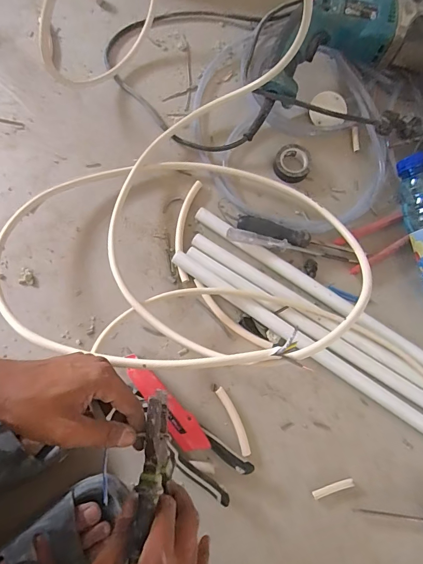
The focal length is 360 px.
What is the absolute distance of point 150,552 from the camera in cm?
27.9

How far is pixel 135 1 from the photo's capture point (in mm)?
635

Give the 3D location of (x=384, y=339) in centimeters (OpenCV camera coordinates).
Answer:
(22.7, 7.5, 47.7)

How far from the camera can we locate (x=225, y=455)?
43.9 cm

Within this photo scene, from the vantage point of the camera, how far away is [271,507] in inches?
17.45

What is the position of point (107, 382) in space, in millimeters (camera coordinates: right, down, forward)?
(-87, 84, 303)

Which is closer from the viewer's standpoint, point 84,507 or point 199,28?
point 84,507

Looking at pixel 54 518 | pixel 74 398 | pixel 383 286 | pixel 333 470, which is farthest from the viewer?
pixel 383 286

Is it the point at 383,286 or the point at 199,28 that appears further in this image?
the point at 199,28

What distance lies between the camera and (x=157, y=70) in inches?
24.16

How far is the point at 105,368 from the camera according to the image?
307 millimetres

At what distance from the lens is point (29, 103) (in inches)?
23.03

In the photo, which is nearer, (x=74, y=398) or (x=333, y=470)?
(x=74, y=398)

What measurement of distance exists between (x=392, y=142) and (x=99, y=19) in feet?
1.78

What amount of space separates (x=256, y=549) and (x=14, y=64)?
796 millimetres

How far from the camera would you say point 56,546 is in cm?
37.8

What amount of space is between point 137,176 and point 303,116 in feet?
0.94

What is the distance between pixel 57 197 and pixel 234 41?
1.329ft

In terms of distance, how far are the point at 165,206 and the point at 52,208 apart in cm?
16.6

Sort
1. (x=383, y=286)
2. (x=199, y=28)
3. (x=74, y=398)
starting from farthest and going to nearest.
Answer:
(x=199, y=28) → (x=383, y=286) → (x=74, y=398)

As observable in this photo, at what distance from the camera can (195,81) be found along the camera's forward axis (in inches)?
23.82

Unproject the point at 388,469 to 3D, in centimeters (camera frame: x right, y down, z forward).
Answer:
(22.2, 23.5, 45.5)

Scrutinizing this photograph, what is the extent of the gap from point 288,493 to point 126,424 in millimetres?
252
